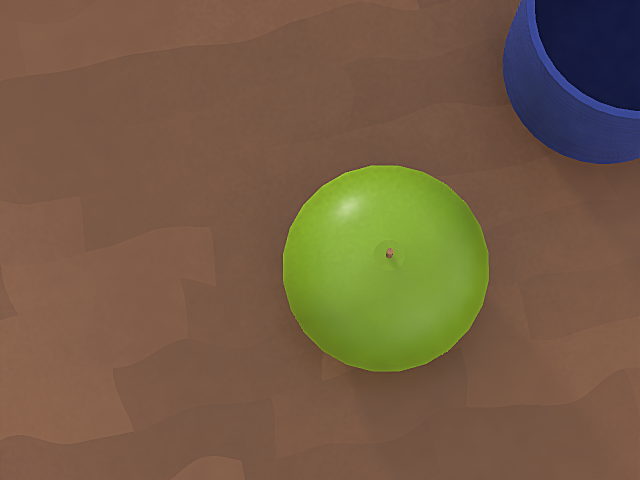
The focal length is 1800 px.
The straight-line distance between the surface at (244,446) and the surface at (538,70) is 0.196 m.
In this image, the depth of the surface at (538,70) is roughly 0.688 m.
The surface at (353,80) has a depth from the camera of 0.766 m.
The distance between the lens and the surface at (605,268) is 0.754 m.
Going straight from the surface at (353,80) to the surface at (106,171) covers 0.111 m.
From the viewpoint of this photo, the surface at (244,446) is 0.743 m away.
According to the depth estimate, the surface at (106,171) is 0.760 m from the camera.
